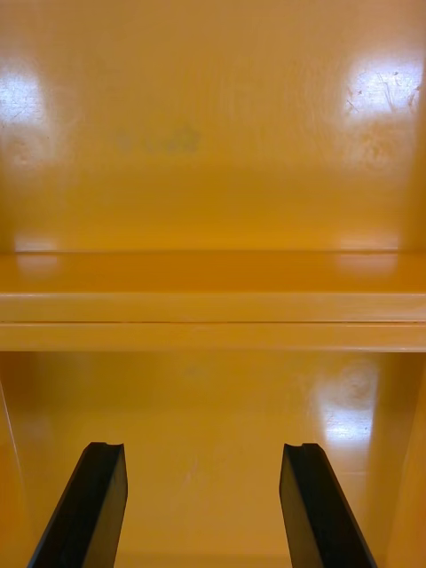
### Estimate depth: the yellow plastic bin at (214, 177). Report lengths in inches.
about 8.2 in

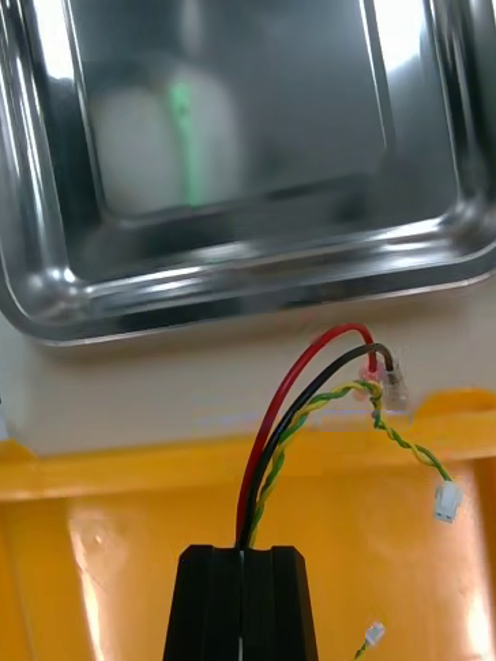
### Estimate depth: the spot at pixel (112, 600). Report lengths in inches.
about 12.2 in

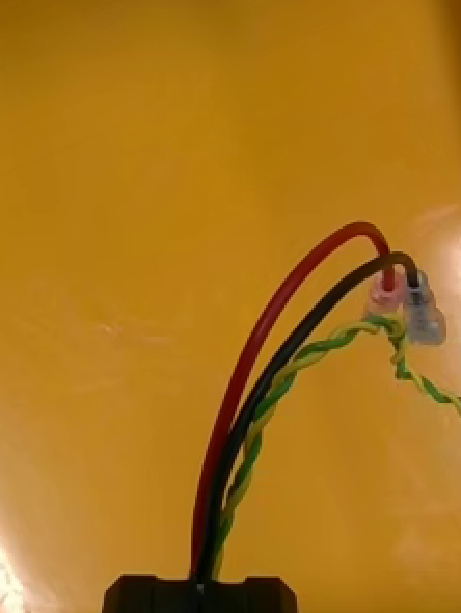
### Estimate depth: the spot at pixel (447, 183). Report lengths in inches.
about 10.3 in

